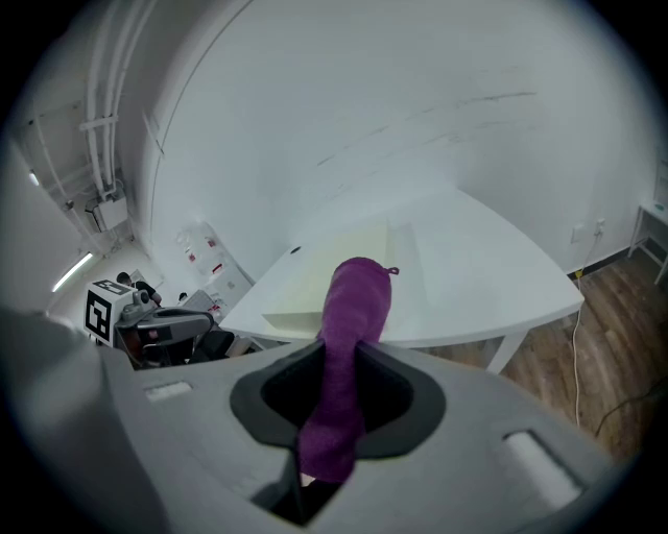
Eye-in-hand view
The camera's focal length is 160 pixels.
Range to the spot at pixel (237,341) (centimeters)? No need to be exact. 162 cm
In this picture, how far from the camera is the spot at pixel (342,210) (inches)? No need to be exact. 29 in
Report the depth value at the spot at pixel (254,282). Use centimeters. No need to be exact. 137 cm
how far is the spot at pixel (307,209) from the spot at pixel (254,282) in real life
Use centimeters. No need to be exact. 96 cm
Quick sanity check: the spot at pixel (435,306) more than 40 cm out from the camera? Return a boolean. False
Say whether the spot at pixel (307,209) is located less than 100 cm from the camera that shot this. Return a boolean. True
